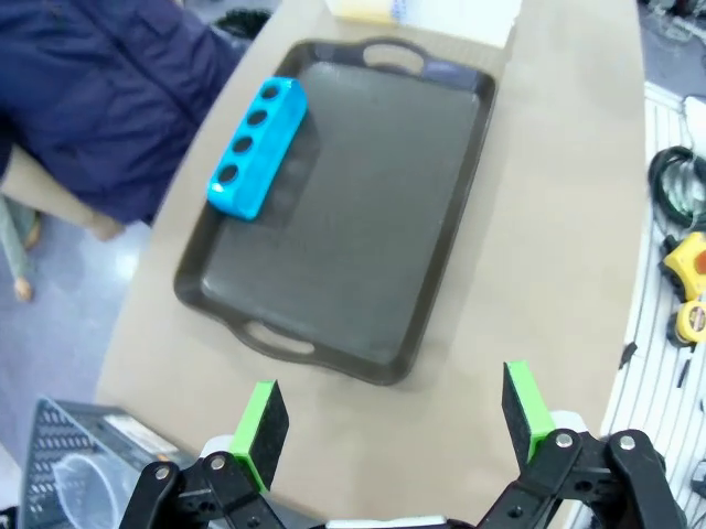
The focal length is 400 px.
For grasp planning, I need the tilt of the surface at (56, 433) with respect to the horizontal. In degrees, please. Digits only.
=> 88
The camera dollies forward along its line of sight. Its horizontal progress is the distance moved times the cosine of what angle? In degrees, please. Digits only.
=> 73
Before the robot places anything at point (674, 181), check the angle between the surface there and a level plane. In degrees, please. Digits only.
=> 3
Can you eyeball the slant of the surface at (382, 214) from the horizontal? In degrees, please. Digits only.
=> 0
